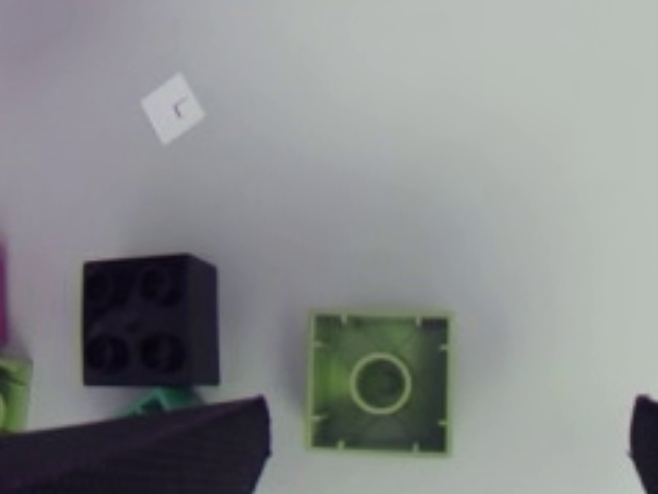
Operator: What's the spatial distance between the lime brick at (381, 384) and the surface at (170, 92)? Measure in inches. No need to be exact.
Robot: 4 in
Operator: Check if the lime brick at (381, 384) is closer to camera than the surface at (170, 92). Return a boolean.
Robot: true
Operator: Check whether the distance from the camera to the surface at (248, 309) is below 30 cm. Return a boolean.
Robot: true
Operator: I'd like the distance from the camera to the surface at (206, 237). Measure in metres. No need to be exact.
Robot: 0.17 m
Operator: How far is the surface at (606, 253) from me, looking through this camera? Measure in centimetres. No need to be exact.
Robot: 15 cm
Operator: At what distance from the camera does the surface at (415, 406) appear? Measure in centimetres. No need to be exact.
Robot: 14 cm
